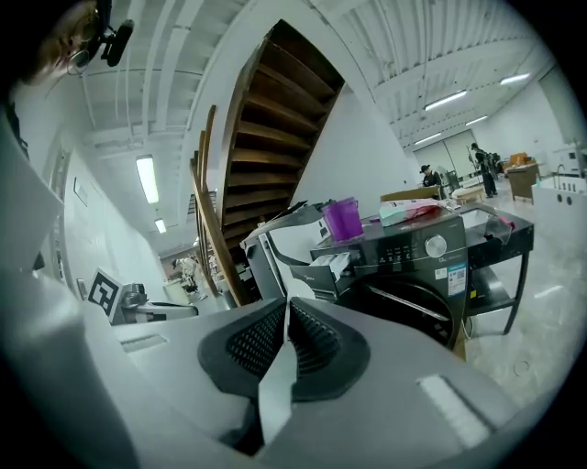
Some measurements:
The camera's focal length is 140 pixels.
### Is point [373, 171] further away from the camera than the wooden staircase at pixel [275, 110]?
yes

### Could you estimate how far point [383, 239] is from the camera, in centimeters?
around 40.1 cm

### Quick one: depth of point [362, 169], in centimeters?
around 158.9 cm

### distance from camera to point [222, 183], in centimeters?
around 129.9 cm

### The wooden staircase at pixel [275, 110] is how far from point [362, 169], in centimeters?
around 124.1 cm

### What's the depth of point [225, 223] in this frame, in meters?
around 1.692 m

